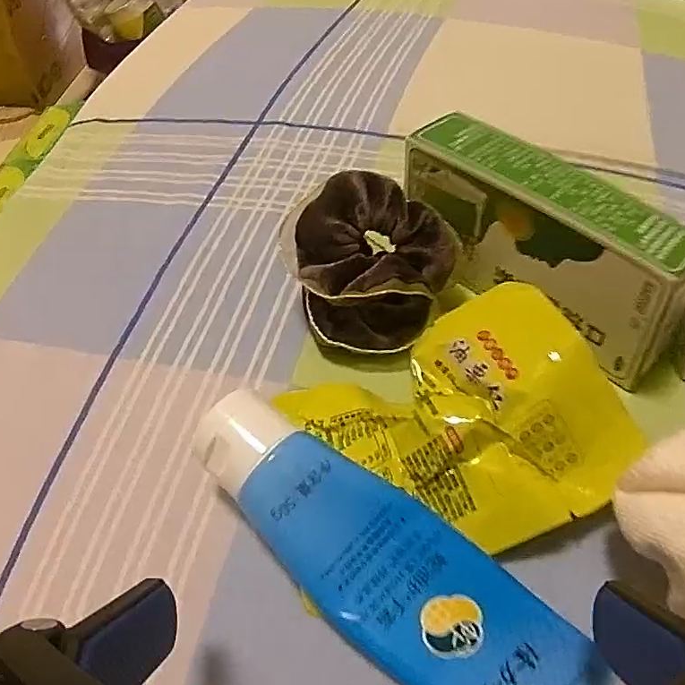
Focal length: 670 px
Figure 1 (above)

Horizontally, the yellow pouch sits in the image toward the right.
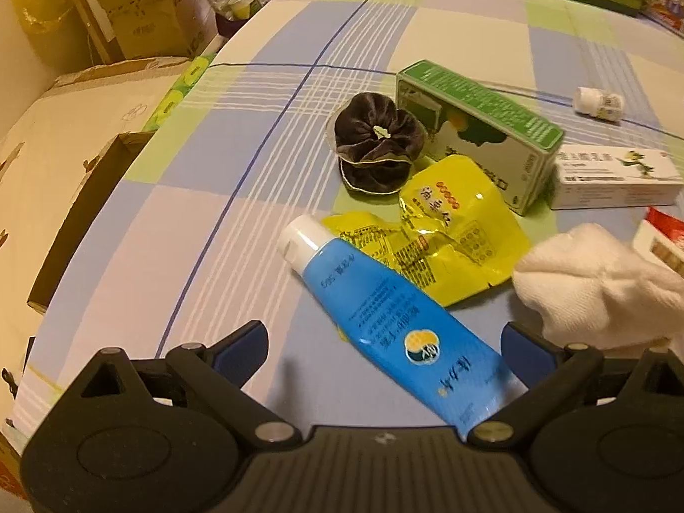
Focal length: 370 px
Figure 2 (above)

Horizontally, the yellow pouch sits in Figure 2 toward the right.
